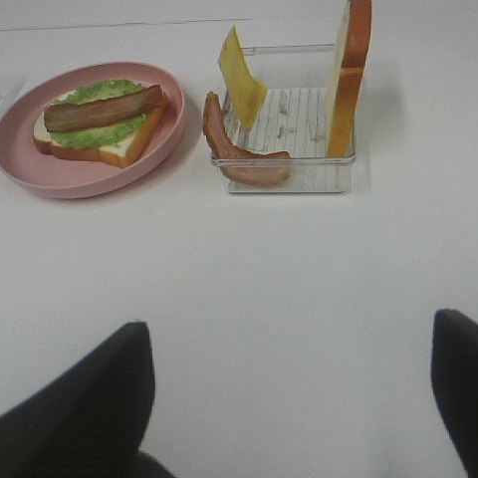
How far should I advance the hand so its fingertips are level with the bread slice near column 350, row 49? 0.338 m.
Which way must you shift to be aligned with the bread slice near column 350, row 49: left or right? Right.
